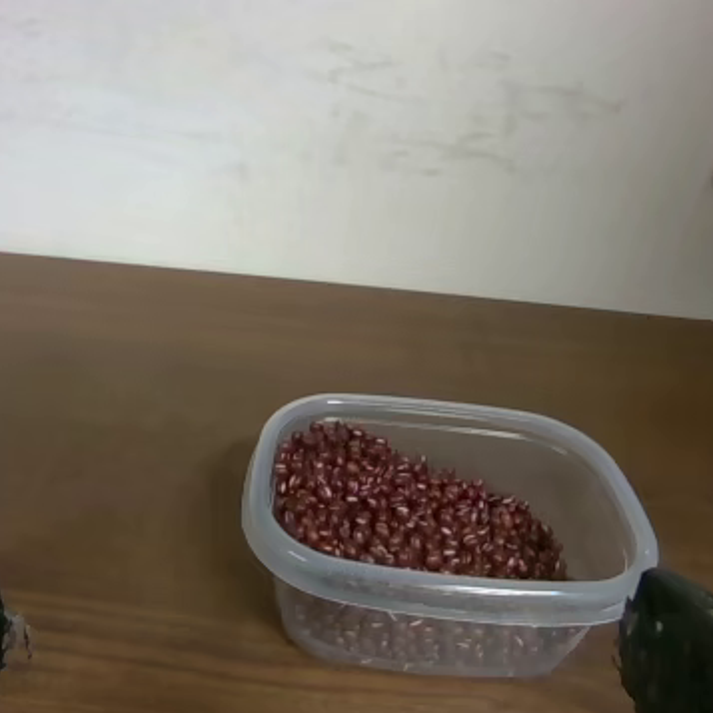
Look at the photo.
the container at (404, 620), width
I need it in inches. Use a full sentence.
Side to side, the width of the container at (404, 620) is about 6.1 in.

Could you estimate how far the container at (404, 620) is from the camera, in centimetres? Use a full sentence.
The container at (404, 620) appears at a camera distance of 24.2 cm.

